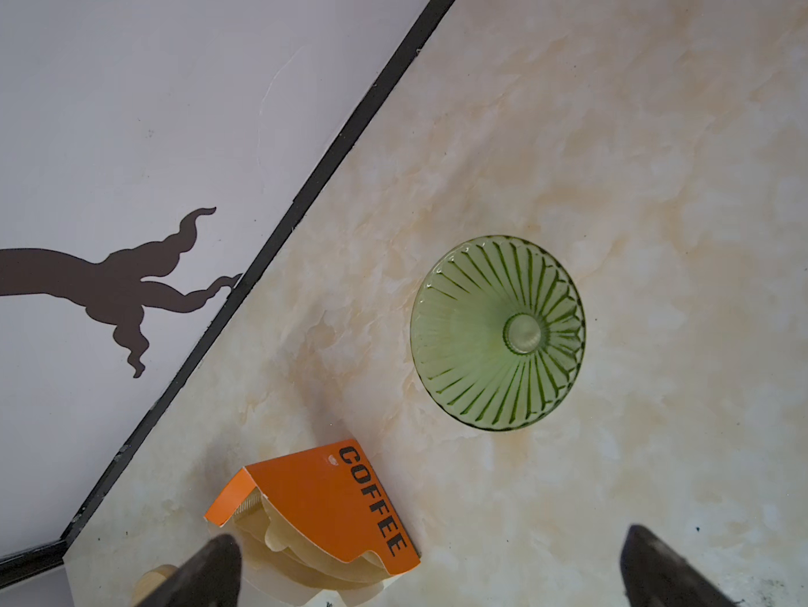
To move the empty green ribbed dripper @ (496, 332) onto the spot of the orange filter pack @ (329, 509) by the shortest path, which way does it go in the image, right or left? Answer: left
If the empty green ribbed dripper @ (496, 332) and the orange filter pack @ (329, 509) traded places, would the empty green ribbed dripper @ (496, 332) end up to the left or right of the orange filter pack @ (329, 509)? Answer: left
If this photo were turned upside down, which would then appear lower in it: the orange filter pack @ (329, 509) or the empty green ribbed dripper @ (496, 332)? Answer: the empty green ribbed dripper
